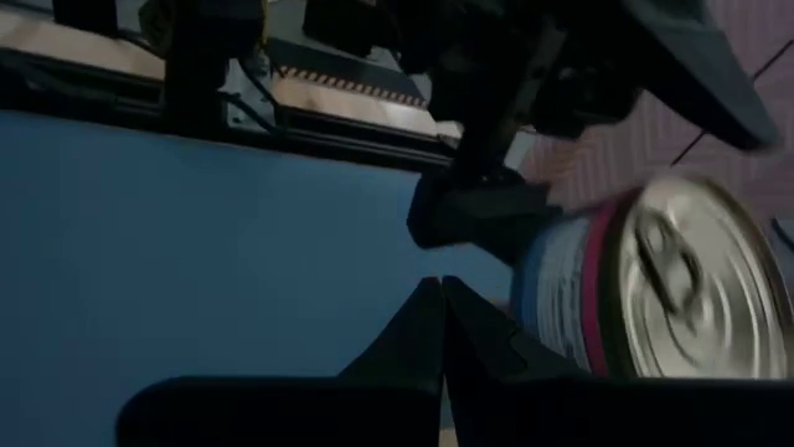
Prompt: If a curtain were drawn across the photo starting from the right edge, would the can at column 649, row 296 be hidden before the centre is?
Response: yes

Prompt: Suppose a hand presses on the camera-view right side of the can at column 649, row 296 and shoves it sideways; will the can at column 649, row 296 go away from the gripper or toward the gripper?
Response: toward the gripper

